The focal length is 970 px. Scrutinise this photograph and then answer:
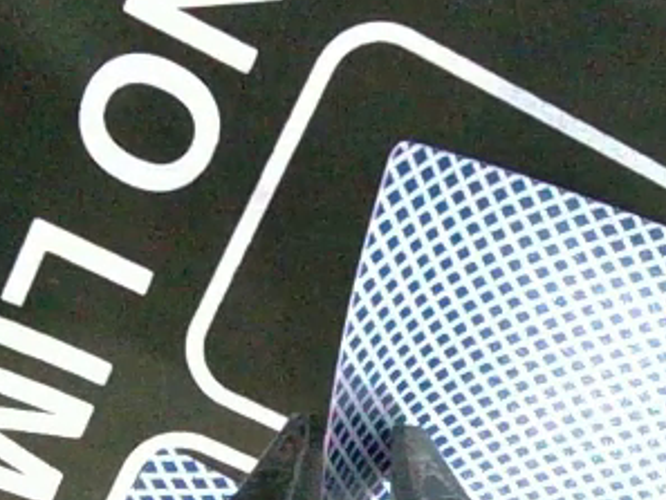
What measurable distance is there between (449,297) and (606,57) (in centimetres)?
4.7

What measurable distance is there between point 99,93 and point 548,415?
0.094m

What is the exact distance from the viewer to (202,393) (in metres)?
0.170

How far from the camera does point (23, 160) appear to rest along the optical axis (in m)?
0.161

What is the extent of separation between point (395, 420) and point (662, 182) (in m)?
0.062

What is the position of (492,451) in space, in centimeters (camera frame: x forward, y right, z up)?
(17.2, 2.9, -3.7)

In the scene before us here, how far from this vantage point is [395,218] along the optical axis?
163 mm

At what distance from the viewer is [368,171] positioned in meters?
0.162

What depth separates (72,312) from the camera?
0.545 ft

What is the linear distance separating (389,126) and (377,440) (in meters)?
0.056

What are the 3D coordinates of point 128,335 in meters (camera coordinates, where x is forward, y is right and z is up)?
(0.167, -0.035, -0.015)

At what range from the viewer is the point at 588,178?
16.3 centimetres

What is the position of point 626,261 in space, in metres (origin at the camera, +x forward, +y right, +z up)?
(0.164, 0.051, -0.002)

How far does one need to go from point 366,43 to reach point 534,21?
2.7 centimetres

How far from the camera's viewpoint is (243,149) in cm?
16.1

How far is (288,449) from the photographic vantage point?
0.125 metres

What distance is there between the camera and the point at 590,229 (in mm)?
163

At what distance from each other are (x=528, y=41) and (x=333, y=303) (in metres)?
0.054
